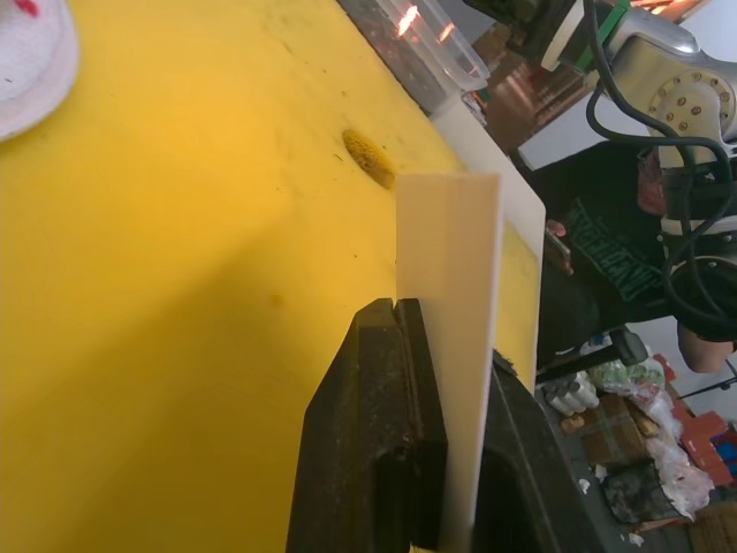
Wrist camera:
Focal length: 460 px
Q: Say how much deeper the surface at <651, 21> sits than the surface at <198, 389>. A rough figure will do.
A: Roughly 22 centimeters
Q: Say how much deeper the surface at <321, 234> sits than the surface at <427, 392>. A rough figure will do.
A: Roughly 11 centimeters
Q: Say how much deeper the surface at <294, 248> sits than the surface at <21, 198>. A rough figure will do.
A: Roughly 6 centimeters
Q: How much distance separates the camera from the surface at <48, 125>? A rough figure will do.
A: Roughly 12 centimeters
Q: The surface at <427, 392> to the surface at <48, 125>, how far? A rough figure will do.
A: Roughly 12 centimeters
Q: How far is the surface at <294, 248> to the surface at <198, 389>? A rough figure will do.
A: Roughly 7 centimeters
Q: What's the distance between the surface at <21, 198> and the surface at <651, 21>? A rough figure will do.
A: Roughly 40 centimeters
